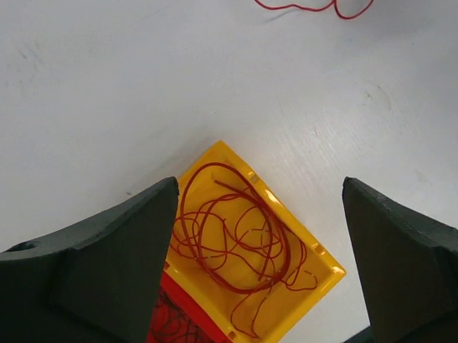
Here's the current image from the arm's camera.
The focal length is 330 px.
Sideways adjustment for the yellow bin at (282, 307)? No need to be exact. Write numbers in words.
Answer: Right: two centimetres
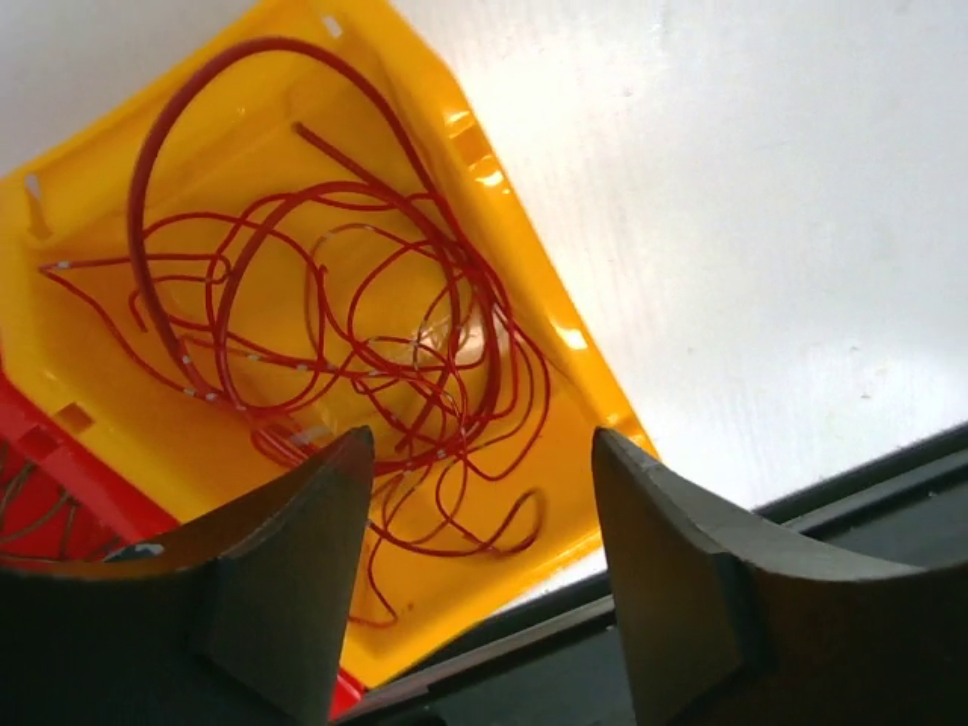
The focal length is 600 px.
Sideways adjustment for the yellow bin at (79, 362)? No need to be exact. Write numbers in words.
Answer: Left: ten centimetres
